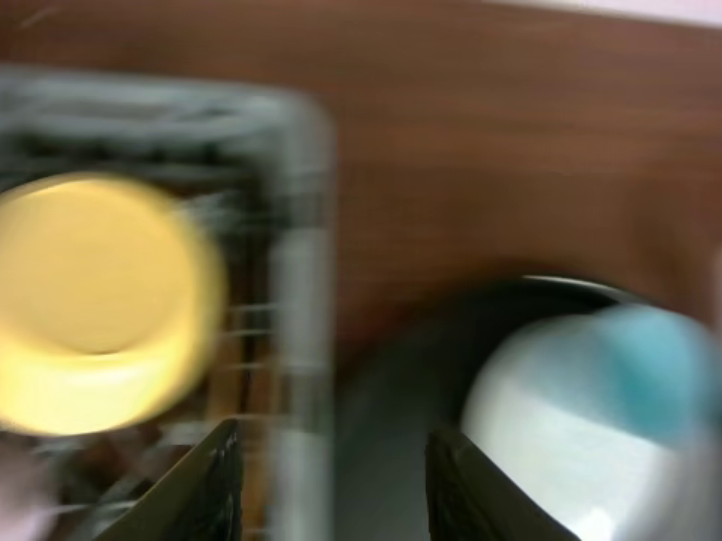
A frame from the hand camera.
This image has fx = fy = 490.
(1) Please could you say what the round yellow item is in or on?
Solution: A grey rack or basket
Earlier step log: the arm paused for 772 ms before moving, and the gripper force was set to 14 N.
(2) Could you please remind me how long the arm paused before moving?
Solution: 772 ms
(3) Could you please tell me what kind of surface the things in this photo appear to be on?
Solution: They appear to be on a brown surface that looks like wood.
(4) Okay, the spot at (125, 480) versus the point at (74, 301): which one's closer to the camera?
Solution: the point at (74, 301)
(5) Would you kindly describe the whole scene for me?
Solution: This is a blurry view looking down at a brown, wood-like surface. A grey rack or basket on the left has a round yellow item in it, and a dark round object on the right has a white and teal item on it. The two dark gripper fingers show at the bottom edge.
